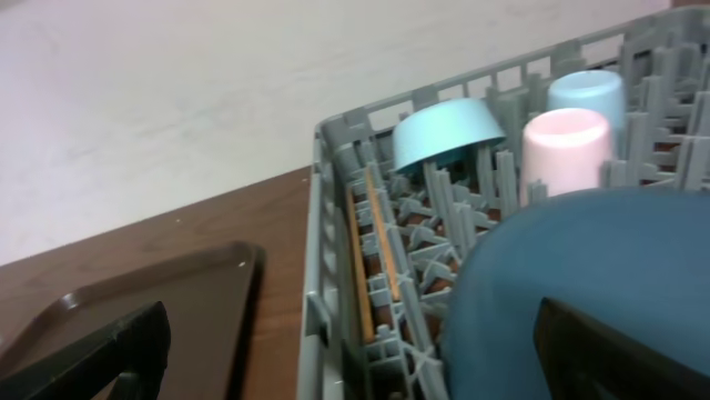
Which direction and how far sideways to align the fingertips with the light-blue cup at (455, 123), in cm? A rough figure will do. Tell me briefly.
Answer: 9 centimetres right, more or less.
